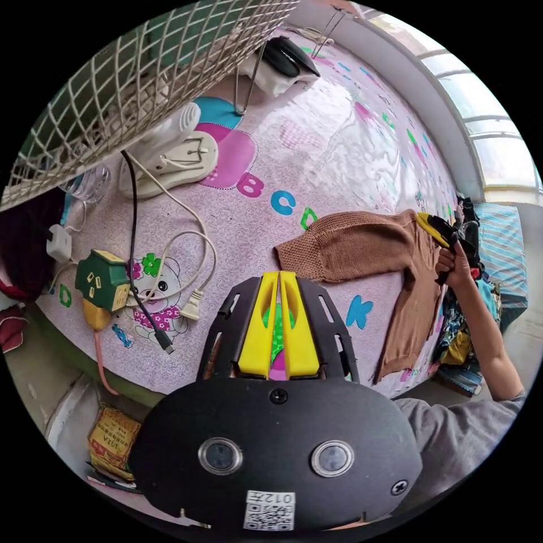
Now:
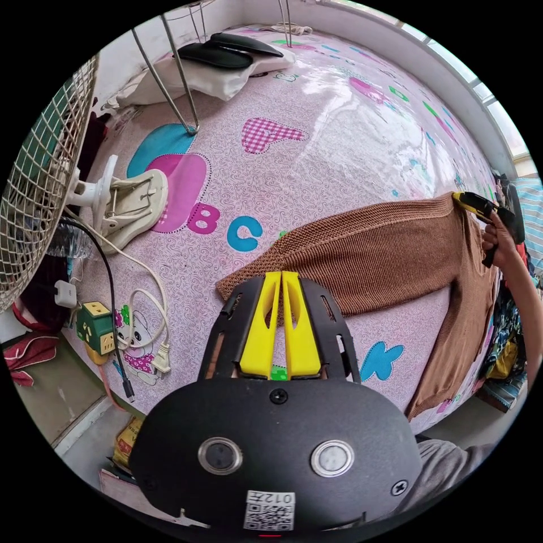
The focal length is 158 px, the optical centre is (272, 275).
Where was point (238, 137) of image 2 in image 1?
[277, 132]
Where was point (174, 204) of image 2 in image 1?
[225, 167]
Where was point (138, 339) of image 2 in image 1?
[163, 290]
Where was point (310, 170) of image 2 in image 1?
[324, 170]
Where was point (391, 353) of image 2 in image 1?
[365, 306]
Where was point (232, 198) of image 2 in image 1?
[273, 176]
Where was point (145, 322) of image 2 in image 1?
[178, 268]
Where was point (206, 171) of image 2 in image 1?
[254, 150]
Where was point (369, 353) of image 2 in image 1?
[352, 302]
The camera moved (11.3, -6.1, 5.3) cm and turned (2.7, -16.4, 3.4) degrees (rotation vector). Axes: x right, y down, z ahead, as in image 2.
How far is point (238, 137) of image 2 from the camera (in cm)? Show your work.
In image 1: (277, 132)
Lens distortion: too large to triangulate
Estimated depth: about 18.1 cm
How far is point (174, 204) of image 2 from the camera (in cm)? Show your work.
In image 1: (225, 167)
Lens distortion: too large to triangulate
Estimated depth: about 18.1 cm
